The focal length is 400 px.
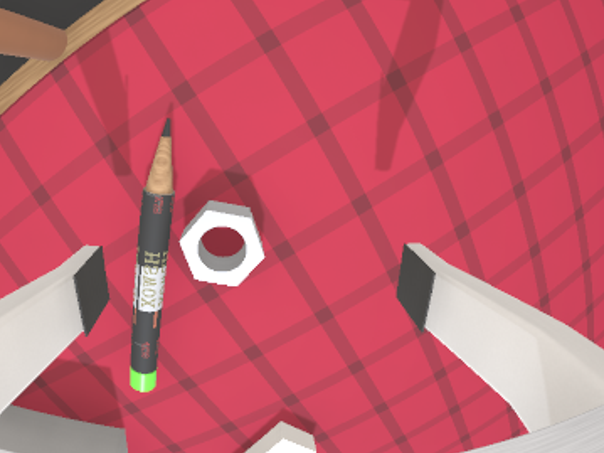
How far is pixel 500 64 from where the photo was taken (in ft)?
0.58

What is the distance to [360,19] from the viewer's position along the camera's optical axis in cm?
15.9

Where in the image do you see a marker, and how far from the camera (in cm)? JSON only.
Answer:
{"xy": [152, 265], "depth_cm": 16.4}

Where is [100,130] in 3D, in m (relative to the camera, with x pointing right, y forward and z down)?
(-0.089, 0.155, -0.043)

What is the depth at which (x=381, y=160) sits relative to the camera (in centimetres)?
18.1

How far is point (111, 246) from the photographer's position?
6.80 inches

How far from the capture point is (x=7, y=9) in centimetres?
46.3

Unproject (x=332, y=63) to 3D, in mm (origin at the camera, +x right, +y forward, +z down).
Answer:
(15, 164, -71)

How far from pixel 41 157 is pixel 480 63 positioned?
0.718 ft

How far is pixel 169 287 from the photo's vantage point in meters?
0.18

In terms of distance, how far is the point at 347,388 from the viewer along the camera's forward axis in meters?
0.22

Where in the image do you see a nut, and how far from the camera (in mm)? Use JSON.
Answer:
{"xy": [214, 263], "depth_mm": 174}

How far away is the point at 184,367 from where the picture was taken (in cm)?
20.0
